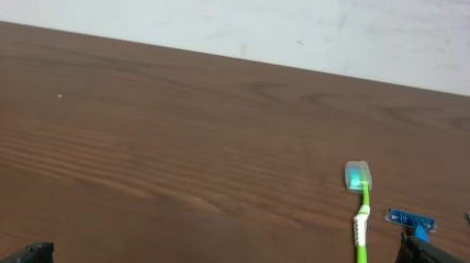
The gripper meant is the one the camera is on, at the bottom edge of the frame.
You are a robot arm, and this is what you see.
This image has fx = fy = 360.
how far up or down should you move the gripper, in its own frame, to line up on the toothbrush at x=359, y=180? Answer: down: 12.7 centimeters
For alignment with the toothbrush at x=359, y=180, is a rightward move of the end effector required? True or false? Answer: true
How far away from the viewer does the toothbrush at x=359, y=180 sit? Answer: about 35.5 centimeters
